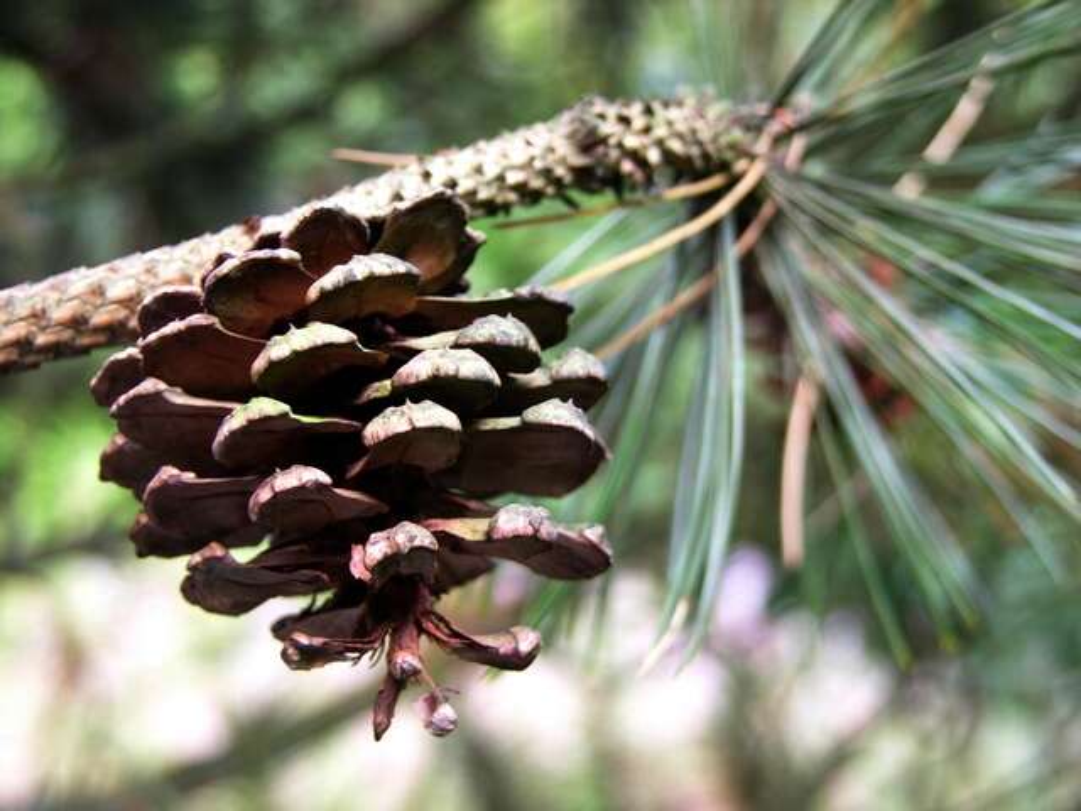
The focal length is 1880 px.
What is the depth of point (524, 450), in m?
0.180
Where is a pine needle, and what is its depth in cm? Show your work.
Pixel: (624, 203)
Opposite edges: (494, 227), (730, 179)
Size in pixels = √((730 - 494)² + (227 - 179)²) = 241 px
Actual size ≈ 2.8 cm
Depth = focal length × actual size / size in pixels = 1880 × 2.8 / 241 = 21.8 cm
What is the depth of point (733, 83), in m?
0.261
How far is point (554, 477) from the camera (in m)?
0.185
